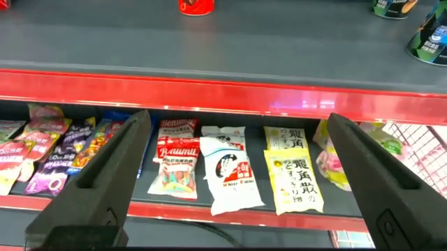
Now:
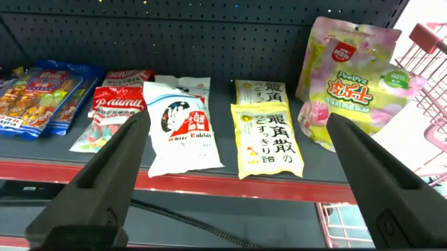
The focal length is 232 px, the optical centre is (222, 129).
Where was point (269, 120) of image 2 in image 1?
[295, 166]
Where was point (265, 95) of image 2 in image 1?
[290, 141]
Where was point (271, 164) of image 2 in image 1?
[300, 203]
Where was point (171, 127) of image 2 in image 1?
[223, 174]
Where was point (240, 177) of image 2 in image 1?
[277, 213]
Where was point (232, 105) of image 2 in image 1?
[265, 151]
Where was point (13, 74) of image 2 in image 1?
[86, 122]
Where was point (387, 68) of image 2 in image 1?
[386, 136]
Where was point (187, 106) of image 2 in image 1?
[235, 158]
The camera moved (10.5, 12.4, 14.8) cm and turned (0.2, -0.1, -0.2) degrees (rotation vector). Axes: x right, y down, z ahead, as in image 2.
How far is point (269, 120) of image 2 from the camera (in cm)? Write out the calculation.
In image 1: (295, 166)
Lens distortion: small
Without the rotation = (295, 166) rotated by (-0.2, 0.1, 0.2) degrees = (295, 167)
Shift in y = 167 − 120 = 47 px
Pixels from centre = 167 − 129 = 38 px
Depth = (focal length × move down − pixels from centre × move ahead) / shift = (232 × 12.4 − 38 × 14.8) / 47 = (2876.8 − 562.4) / 47 = 2314.4 / 47 = 49.2 cm
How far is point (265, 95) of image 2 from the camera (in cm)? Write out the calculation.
In image 1: (290, 141)
Lens distortion: small
Without the rotation = (290, 141) rotated by (-0.2, 0.1, 0.2) degrees = (290, 142)
Shift in y = 142 − 95 = 47 px
Pixels from centre = 142 − 129 = 13 px
Depth = (focal length × move down − pixels from centre × move ahead) / shift = (232 × 12.4 − 13 × 14.8) / 47 = (2876.8 − 192.4) / 47 = 2684.4 / 47 = 57.1 cm
